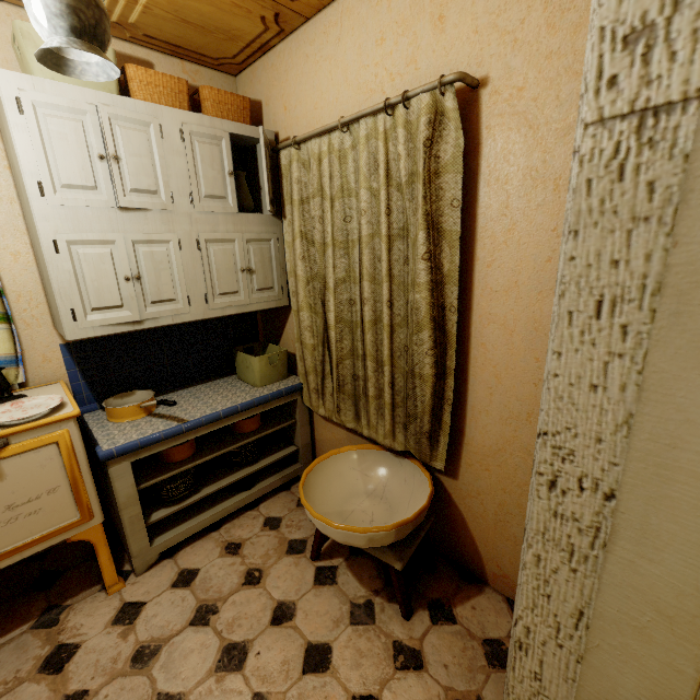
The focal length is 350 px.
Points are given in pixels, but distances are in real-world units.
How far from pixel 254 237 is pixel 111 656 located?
7.44ft

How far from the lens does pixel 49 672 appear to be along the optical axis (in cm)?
154

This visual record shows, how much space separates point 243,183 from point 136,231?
0.79 metres

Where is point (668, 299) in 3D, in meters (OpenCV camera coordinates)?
(0.42, -0.07, 0.47)

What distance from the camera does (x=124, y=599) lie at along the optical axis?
6.06ft

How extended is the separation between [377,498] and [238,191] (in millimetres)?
2094

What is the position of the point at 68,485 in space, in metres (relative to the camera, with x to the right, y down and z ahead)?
(-1.33, 0.64, 1.66)

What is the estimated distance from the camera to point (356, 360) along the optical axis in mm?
2104

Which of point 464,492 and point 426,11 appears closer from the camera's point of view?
point 426,11

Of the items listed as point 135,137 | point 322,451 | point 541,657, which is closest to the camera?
point 541,657

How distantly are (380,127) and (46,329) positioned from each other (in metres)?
2.11

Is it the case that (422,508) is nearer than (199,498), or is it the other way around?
(422,508)

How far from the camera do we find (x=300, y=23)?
75.4 inches

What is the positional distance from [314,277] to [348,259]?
364 mm

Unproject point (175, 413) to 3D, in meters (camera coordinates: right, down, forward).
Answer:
(-1.06, 0.39, 2.12)

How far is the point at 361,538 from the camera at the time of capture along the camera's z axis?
60.7 inches

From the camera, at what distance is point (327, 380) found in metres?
2.33

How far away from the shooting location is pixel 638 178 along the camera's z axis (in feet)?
1.59

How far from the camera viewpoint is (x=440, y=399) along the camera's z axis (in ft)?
5.51

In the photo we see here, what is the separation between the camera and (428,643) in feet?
5.23

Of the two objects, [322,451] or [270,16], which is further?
[322,451]

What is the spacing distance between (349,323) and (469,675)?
1.71 m

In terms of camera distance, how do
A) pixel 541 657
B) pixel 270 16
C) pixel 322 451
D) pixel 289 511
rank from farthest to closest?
pixel 322 451
pixel 289 511
pixel 270 16
pixel 541 657
